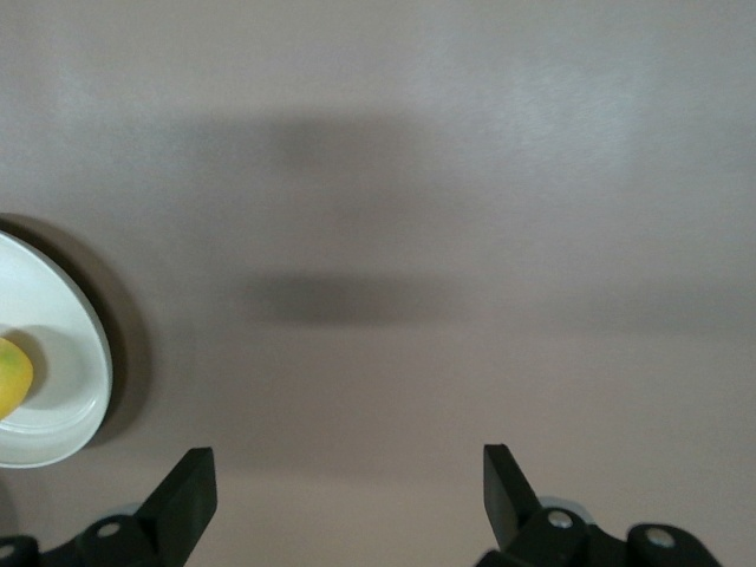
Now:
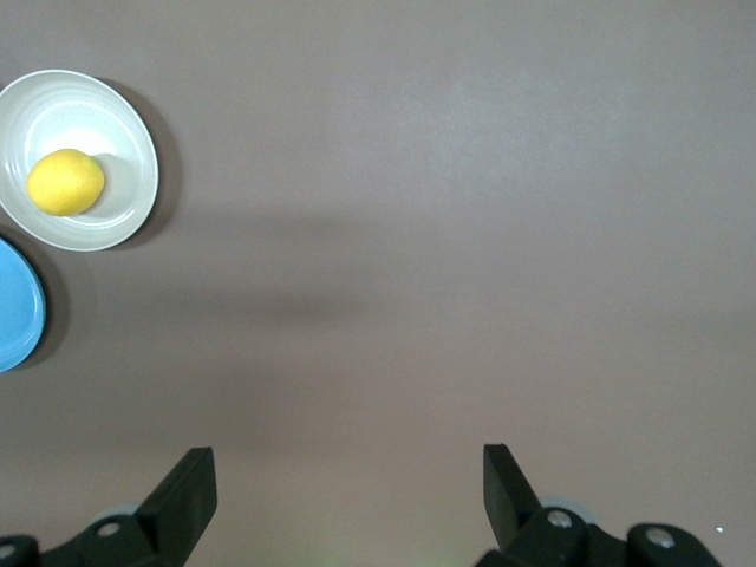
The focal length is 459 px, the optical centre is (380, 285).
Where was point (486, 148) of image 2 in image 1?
[666, 320]
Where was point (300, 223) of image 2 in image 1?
[342, 428]
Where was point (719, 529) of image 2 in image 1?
out of view
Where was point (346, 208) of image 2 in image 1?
[416, 408]
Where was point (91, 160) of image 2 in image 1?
[10, 349]
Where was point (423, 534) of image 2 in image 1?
out of view
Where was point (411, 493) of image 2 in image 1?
out of view
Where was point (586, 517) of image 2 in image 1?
on the gripper
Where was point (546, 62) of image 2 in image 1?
out of view
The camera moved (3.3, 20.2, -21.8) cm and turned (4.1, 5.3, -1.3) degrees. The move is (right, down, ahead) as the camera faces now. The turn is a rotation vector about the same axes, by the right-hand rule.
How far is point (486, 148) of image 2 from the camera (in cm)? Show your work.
In image 1: (666, 320)
Lens distortion: small
Corrected for the turn = (666, 320) rotated by (-4.1, -5.3, 1.3) degrees = (611, 356)
Disparity in y = 356 - 148 = 208 px
Pixels from centre = 356 - 285 = 71 px
Depth = (focal length * move down - pixels from centre * move ahead) / disparity = (459 * 20.2 - 71 * (-21.8)) / 208 = (9271.8 - (-1547.8)) / 208 = 10819.6 / 208 = 52.0 cm
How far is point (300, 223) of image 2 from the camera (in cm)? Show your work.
In image 1: (342, 428)
Lens distortion: small
Corrected for the turn = (342, 428) rotated by (-4.1, -5.3, 1.3) degrees = (293, 466)
Disparity in y = 466 - 223 = 243 px
Pixels from centre = 466 - 285 = 181 px
Depth = (focal length * move down - pixels from centre * move ahead) / disparity = (459 * 20.2 - 181 * (-21.8)) / 243 = (9271.8 - (-3945.8)) / 243 = 13217.6 / 243 = 54.4 cm
